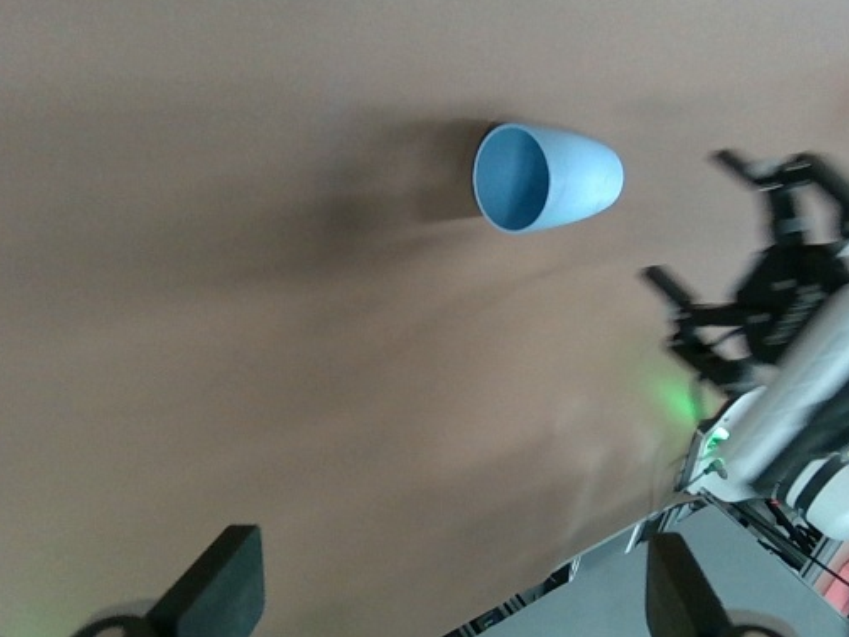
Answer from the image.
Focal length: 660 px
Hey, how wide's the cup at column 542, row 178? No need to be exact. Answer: Side to side, the width of the cup at column 542, row 178 is about 7 centimetres.
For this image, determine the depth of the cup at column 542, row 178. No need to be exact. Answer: The camera depth at the cup at column 542, row 178 is 49 centimetres.
